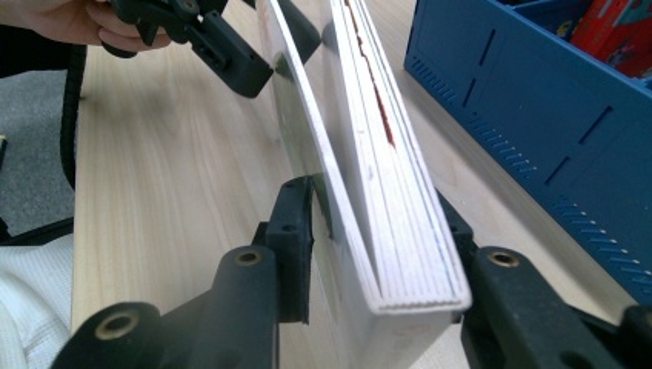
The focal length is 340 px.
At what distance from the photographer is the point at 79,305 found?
0.583 ft

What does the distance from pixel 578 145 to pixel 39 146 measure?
1.544 meters

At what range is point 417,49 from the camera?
0.285m

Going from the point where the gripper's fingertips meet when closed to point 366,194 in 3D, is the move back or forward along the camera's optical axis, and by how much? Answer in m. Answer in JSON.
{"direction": "back", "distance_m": 0.044}

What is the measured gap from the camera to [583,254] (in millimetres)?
193

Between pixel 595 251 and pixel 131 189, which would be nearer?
pixel 595 251

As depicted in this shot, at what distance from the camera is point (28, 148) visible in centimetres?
118.6

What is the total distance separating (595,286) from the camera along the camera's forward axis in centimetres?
18.1

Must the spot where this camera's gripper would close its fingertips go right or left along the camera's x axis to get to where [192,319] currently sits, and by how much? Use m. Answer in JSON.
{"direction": "left", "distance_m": 0.033}

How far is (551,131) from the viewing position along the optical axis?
19.1 cm

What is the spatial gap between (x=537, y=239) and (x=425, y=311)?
184 mm

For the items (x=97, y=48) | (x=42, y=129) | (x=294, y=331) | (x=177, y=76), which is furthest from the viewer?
(x=42, y=129)

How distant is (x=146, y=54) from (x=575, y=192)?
1.241ft

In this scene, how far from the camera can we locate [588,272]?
0.611 feet

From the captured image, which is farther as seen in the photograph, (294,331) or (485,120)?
(485,120)

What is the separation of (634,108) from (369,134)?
14.8cm

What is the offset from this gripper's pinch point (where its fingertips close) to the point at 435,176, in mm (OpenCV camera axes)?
(68, -12, 119)

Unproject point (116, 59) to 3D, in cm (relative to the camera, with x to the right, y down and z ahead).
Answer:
(-20.8, -12.4, 32.9)

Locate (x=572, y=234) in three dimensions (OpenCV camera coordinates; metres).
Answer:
(0.148, 0.030, 0.198)

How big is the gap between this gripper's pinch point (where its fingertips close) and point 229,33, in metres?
0.107

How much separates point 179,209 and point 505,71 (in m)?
0.225

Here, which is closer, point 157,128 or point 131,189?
point 131,189

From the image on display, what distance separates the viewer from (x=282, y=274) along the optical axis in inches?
2.96

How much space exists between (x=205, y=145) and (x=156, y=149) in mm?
36

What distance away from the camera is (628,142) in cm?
15.6

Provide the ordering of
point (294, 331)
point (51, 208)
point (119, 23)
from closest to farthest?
point (294, 331)
point (119, 23)
point (51, 208)

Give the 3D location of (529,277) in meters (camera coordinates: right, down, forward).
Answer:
(0.039, 0.018, 0.064)
